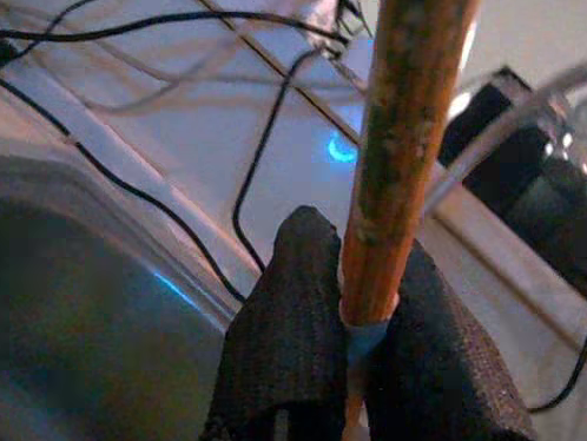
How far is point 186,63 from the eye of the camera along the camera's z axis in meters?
0.466

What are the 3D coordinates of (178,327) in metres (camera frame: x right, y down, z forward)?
(-0.097, 0.090, 0.406)

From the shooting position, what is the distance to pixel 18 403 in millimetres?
377

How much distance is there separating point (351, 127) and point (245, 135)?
10.8cm

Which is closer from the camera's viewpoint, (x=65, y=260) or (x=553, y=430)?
(x=65, y=260)

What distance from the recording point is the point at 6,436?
1.209 feet

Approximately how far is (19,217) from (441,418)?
334 millimetres

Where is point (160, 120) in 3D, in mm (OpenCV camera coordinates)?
(-136, -103, 483)

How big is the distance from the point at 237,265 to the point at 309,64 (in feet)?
0.698

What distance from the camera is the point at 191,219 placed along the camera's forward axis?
486 millimetres

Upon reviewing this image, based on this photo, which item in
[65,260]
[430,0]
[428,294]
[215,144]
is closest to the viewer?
[430,0]

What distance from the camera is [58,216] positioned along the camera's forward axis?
1.150 ft

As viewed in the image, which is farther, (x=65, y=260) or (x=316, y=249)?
(x=65, y=260)

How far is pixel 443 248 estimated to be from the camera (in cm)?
48.7

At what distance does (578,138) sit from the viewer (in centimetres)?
25.2

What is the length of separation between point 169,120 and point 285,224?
423 millimetres

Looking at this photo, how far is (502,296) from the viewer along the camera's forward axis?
1.615 ft

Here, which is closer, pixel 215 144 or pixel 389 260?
pixel 389 260

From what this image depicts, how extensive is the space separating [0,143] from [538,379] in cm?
55.1

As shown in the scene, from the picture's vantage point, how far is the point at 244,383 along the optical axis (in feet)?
0.199

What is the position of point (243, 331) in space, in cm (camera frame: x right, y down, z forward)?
(-0.7, 1.6, 6.7)

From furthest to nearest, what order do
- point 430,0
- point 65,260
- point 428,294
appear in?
point 65,260 > point 428,294 > point 430,0

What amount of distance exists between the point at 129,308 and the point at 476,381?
37.7 centimetres
